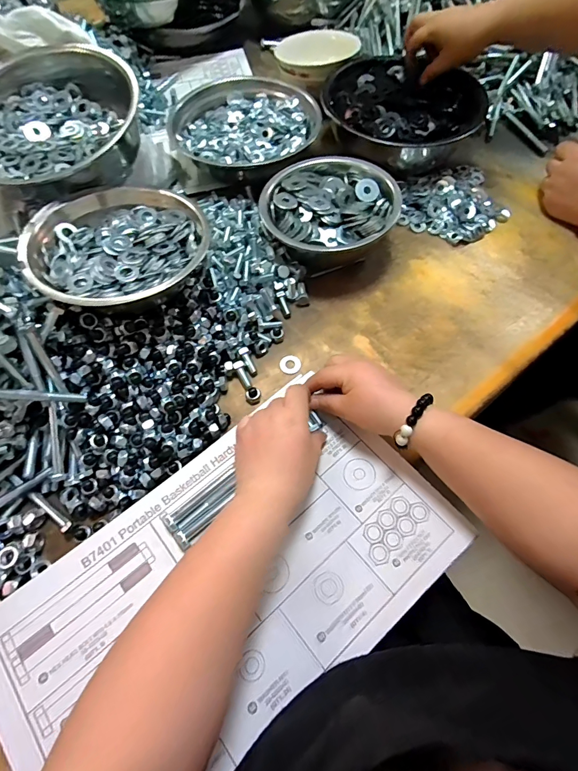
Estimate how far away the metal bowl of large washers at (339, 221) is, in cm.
51.6
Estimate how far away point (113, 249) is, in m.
0.396
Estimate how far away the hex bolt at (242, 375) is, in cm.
44.9
